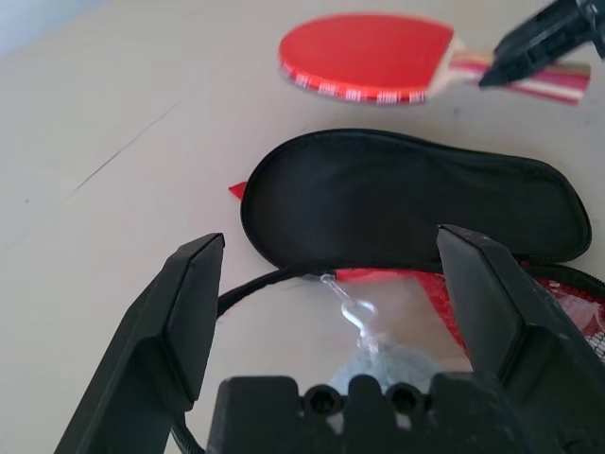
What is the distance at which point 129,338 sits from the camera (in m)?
0.07

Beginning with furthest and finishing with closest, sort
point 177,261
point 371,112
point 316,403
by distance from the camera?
point 371,112, point 177,261, point 316,403

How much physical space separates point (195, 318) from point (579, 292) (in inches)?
10.32

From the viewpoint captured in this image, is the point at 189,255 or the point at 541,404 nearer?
the point at 541,404

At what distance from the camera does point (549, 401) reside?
0.233 feet

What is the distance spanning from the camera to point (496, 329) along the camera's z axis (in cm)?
8.2

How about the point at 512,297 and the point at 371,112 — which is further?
the point at 371,112

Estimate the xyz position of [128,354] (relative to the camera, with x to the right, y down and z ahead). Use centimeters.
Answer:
(-3.3, 2.4, 7.1)

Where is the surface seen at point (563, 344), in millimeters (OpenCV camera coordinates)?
(48, 21, 68)

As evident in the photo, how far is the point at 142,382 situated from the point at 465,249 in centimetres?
8.5

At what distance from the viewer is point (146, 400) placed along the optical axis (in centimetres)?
7.5

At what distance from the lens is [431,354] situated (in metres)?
0.25

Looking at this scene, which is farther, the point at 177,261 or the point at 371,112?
the point at 371,112

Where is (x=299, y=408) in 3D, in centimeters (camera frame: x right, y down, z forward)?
(-0.1, 2.9, 6.0)

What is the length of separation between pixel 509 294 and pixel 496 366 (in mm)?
16

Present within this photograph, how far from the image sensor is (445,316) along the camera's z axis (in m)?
0.26

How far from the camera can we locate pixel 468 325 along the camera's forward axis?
96 mm

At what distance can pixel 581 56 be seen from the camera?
0.46 m

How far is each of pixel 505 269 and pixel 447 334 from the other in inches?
7.32

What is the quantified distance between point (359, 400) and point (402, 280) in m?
0.24

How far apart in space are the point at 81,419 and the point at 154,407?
1.8 cm

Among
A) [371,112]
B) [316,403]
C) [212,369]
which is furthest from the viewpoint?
[371,112]

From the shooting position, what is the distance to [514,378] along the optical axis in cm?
7.8
